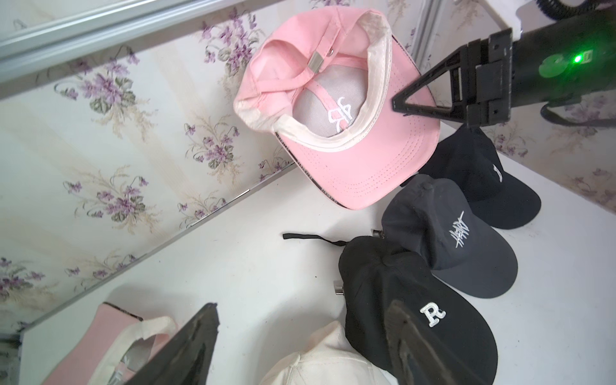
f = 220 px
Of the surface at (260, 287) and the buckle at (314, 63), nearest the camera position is the buckle at (314, 63).
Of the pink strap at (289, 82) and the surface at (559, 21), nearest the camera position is the surface at (559, 21).
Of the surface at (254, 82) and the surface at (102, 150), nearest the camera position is the surface at (254, 82).
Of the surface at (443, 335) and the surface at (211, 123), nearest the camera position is the surface at (443, 335).
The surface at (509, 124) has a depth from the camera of 600 mm.
